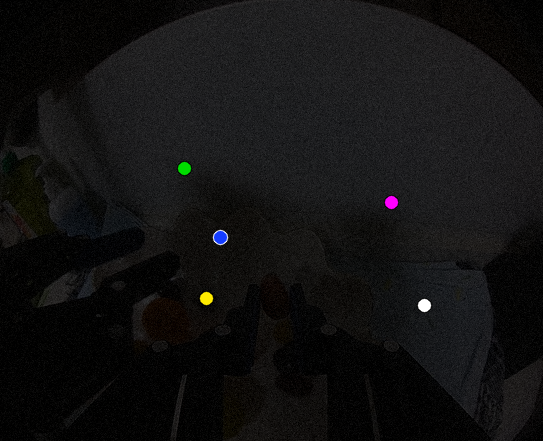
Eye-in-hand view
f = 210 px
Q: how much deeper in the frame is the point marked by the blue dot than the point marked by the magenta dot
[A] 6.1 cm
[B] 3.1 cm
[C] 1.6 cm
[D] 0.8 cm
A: [B] 3.1 cm
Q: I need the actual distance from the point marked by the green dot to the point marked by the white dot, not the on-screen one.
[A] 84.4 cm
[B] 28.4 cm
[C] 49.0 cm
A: [B] 28.4 cm
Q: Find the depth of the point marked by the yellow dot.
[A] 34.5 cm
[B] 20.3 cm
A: [B] 20.3 cm
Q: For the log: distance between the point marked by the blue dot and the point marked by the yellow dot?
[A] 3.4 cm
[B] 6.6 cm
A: [B] 6.6 cm
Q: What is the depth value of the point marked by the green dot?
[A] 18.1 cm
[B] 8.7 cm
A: [A] 18.1 cm
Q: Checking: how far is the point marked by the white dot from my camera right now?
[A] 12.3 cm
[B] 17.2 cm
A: [B] 17.2 cm
